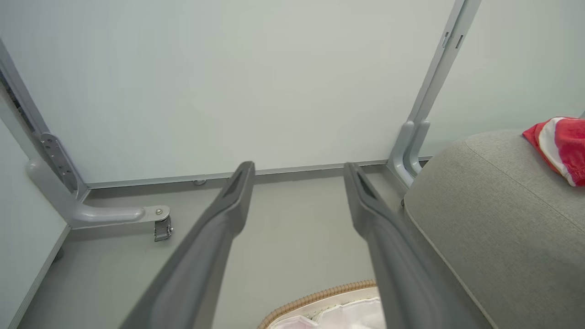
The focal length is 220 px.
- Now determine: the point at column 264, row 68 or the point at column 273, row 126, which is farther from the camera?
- The point at column 273, row 126.
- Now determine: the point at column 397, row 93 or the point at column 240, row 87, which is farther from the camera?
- The point at column 397, row 93.
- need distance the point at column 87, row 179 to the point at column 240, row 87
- 0.479 m.
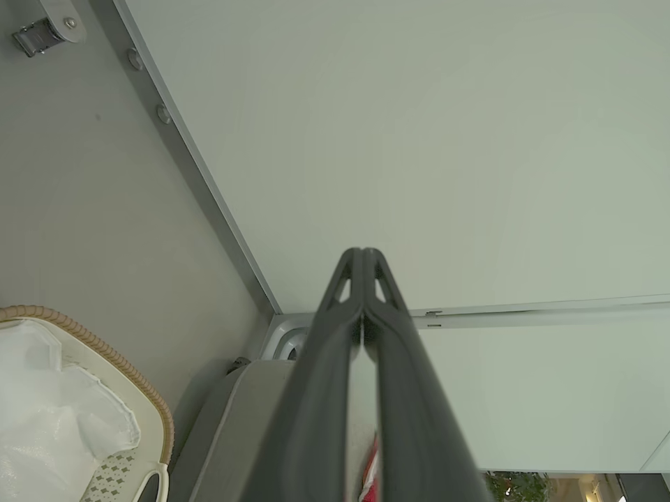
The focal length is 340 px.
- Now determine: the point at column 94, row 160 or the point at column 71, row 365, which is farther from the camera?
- The point at column 94, row 160.
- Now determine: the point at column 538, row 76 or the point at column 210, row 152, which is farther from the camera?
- The point at column 210, row 152.
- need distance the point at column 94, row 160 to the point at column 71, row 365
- 0.327 m.
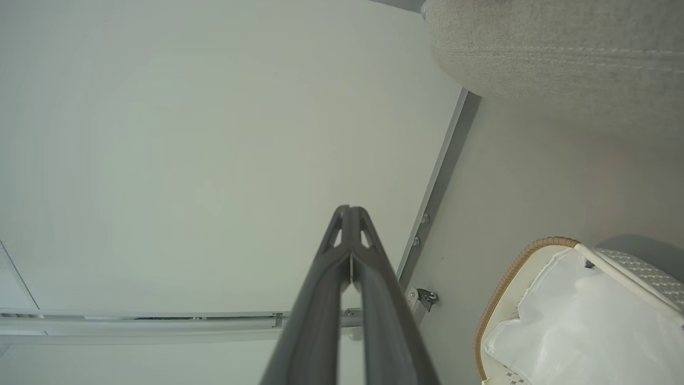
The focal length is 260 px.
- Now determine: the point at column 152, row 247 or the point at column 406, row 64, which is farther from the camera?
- The point at column 152, row 247.
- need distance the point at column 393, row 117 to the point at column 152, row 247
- 0.766 m.
